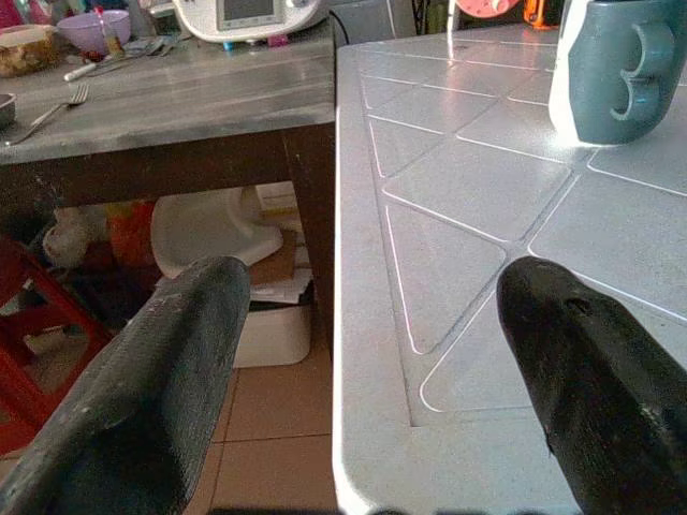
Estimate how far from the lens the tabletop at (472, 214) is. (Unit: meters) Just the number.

0.257

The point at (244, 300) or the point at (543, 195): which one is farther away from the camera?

point at (543, 195)

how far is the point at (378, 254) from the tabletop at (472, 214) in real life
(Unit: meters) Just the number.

0.066

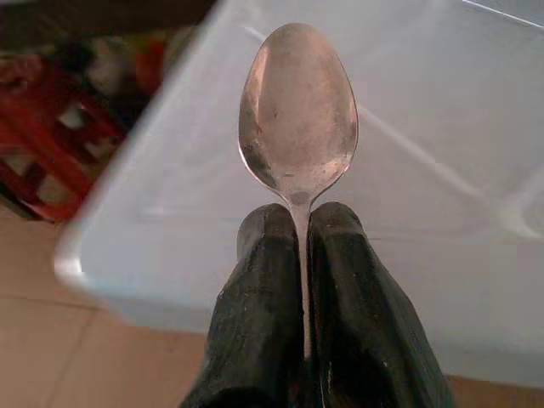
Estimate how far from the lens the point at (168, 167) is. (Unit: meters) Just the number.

0.164

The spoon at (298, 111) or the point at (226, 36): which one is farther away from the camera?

point at (226, 36)

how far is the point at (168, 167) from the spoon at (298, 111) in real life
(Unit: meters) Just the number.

0.075

